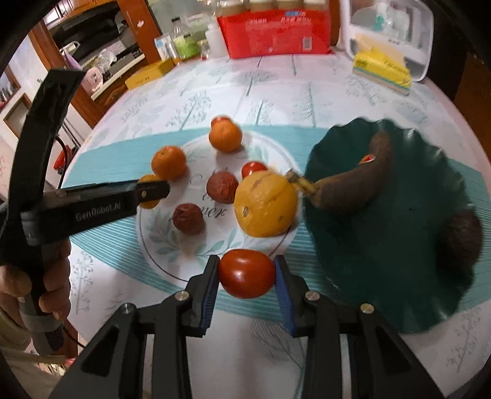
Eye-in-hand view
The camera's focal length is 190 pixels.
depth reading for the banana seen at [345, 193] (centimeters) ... 13.3
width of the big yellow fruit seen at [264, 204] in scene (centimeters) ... 5.0
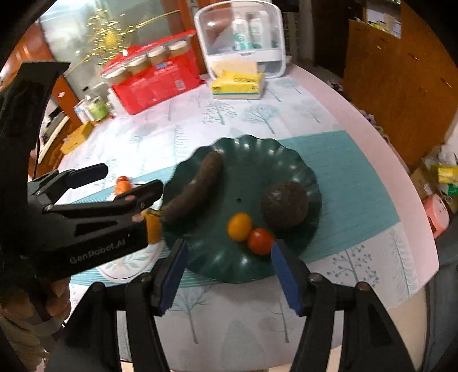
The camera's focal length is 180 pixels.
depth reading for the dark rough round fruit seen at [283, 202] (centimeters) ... 19.6
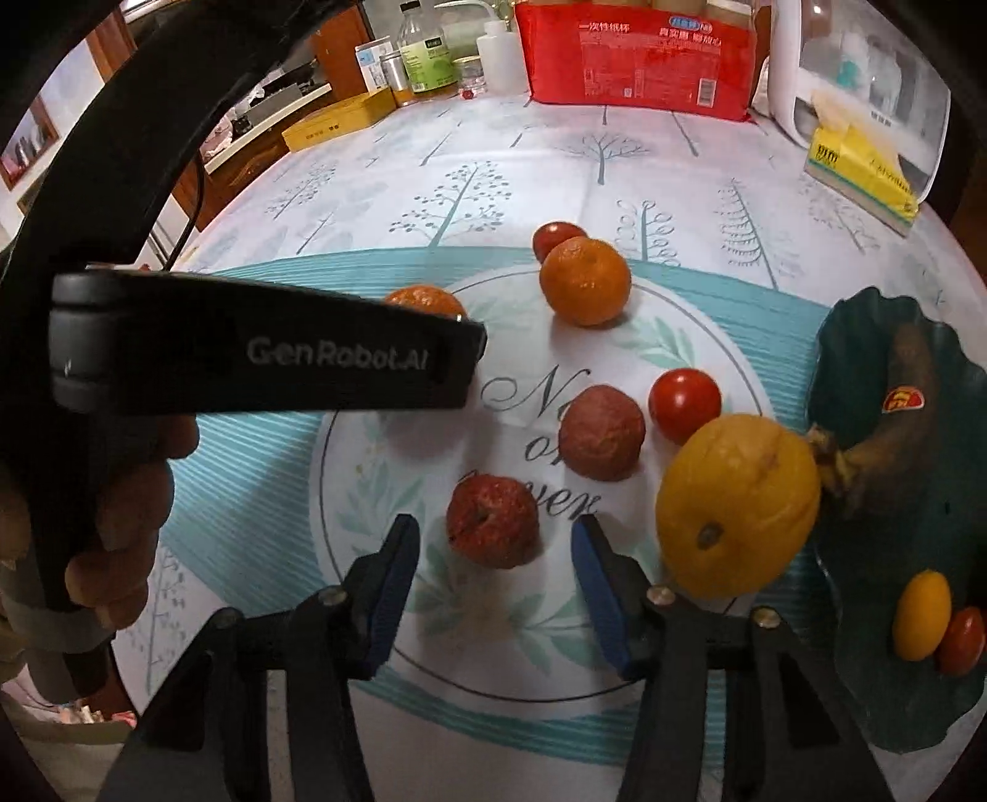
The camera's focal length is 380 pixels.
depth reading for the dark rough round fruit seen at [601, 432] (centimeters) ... 11.3
